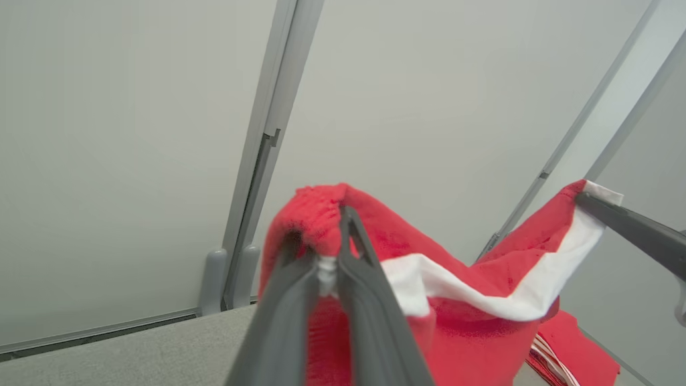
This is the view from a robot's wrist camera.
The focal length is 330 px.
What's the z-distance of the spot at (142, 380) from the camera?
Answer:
The depth is 0.285 m.
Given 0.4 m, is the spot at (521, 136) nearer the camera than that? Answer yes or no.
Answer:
no
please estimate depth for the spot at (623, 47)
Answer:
It's roughly 1.008 m from the lens.
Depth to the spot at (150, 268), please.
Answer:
The camera is 0.594 m from the spot at (150, 268).
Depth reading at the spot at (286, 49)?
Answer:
It's about 0.518 m away.
